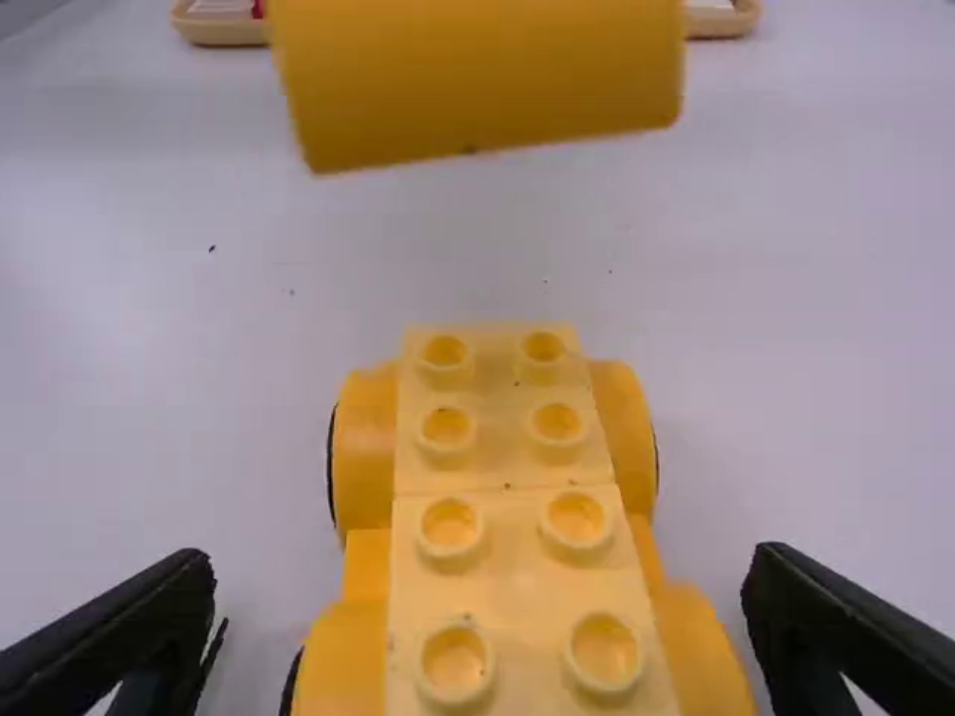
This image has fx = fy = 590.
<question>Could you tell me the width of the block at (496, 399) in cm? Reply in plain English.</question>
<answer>Close to 3.1 cm.</answer>
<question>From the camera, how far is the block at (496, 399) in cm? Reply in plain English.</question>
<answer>Approximately 9.4 cm.</answer>
